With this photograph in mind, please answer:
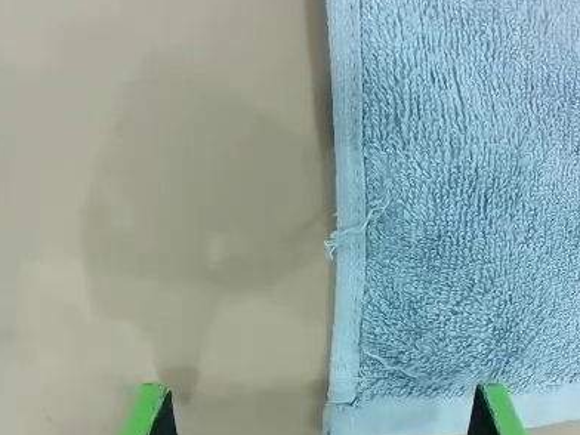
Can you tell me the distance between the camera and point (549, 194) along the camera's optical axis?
13.8 centimetres

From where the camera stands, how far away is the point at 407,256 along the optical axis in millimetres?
142

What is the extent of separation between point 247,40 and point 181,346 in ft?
0.276

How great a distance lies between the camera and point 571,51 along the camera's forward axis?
0.414ft

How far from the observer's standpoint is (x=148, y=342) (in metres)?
0.145

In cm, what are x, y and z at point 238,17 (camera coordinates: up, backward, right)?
(4.7, -12.0, -1.2)

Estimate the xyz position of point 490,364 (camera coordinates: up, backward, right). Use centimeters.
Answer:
(-4.5, -15.4, 6.2)

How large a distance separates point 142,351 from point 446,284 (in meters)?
0.088

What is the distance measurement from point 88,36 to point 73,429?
119mm

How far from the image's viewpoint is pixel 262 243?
0.138 m

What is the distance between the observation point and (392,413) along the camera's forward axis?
0.520 feet

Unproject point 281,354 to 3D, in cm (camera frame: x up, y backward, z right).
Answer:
(-3.9, -14.9, -0.2)

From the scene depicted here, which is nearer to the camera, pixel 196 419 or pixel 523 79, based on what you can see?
pixel 523 79

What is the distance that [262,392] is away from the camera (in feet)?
0.502

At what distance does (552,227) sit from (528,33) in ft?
0.181

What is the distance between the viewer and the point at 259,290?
0.467 ft

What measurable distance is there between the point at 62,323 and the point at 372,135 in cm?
9.9

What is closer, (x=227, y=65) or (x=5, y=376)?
(x=227, y=65)

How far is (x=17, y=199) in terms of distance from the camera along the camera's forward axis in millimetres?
129

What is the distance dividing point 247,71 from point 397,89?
36mm

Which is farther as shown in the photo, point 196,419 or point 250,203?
point 196,419
